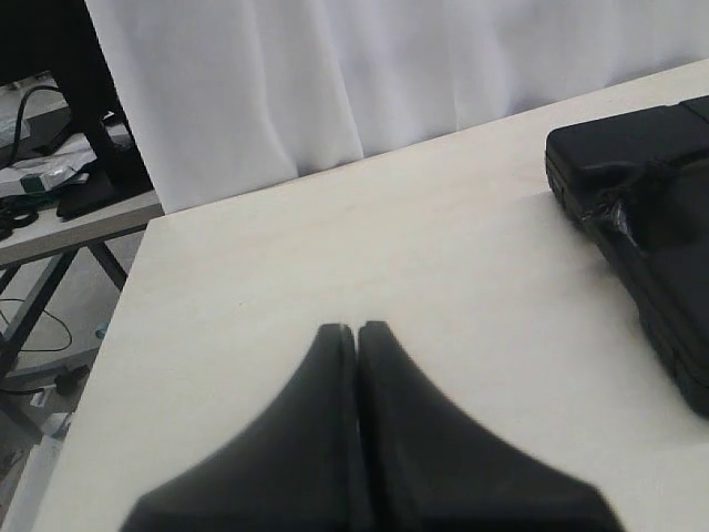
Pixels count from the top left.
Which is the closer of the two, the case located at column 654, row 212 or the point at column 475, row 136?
case located at column 654, row 212

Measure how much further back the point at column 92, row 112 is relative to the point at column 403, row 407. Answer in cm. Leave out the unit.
66.1

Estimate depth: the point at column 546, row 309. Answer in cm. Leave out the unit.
39.8

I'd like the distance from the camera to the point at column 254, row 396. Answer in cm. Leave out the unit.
39.7

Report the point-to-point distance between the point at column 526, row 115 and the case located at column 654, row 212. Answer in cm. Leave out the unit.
33.1

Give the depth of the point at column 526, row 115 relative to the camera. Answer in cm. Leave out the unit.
68.0

